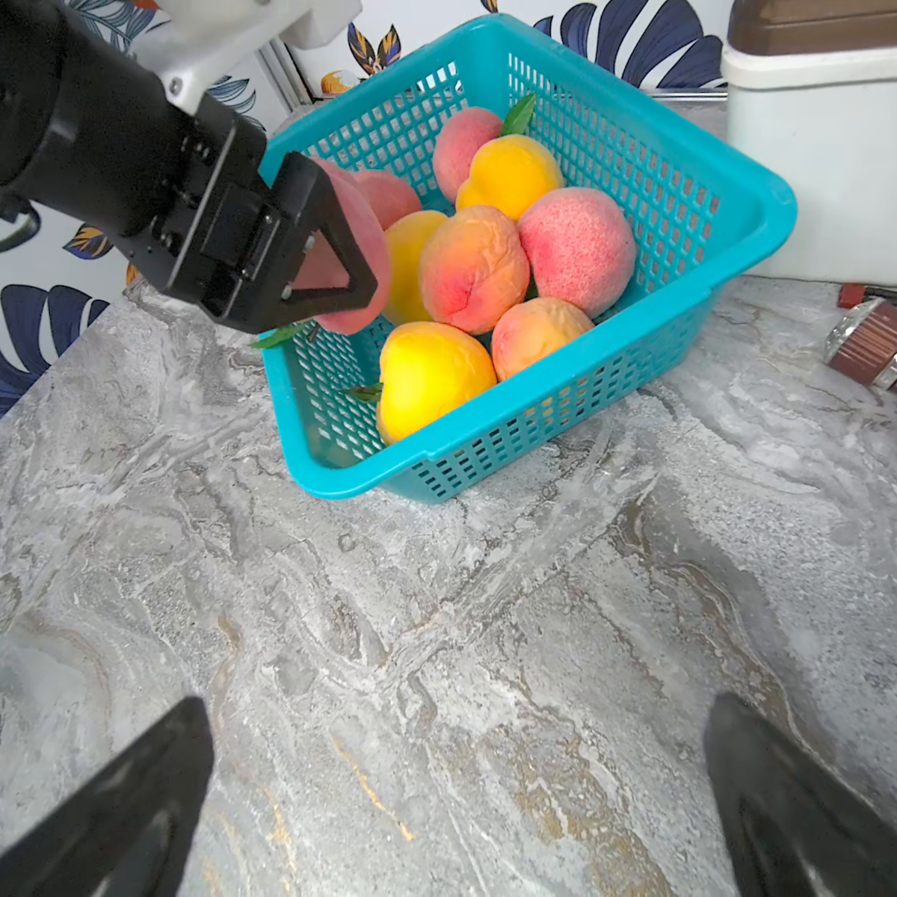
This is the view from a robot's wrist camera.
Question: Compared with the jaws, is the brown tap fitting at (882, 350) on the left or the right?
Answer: right

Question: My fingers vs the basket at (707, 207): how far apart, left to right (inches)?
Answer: Should be 5.0 in to the right.

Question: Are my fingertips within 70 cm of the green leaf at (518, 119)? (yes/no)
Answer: Yes

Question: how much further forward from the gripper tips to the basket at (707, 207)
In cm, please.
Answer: 22.6 cm more.

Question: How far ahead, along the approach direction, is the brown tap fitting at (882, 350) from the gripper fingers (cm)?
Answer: Roughly 18.5 cm.

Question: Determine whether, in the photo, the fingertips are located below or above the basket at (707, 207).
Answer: In the photo, the fingertips are below the basket at (707, 207).

